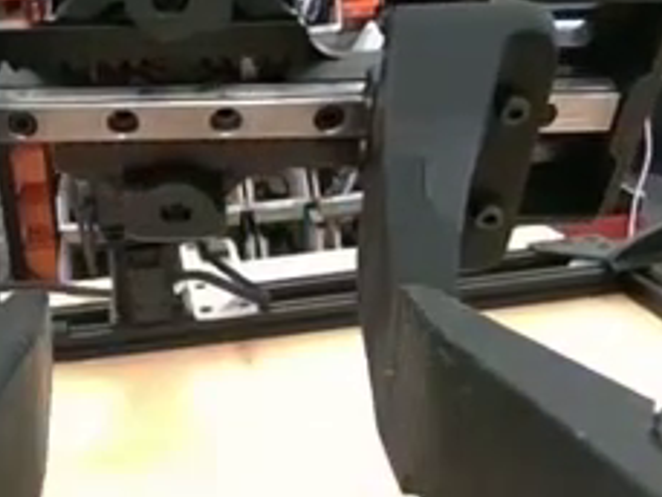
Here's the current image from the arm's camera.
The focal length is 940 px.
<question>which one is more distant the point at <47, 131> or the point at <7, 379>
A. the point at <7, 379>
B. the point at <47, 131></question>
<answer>B</answer>
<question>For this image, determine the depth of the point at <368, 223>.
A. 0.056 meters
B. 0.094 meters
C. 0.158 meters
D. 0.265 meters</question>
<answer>C</answer>
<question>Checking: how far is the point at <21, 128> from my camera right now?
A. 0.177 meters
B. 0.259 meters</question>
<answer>A</answer>
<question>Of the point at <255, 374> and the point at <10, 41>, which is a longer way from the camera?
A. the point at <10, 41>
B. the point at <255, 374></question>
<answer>B</answer>
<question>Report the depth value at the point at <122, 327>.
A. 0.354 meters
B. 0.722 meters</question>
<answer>B</answer>
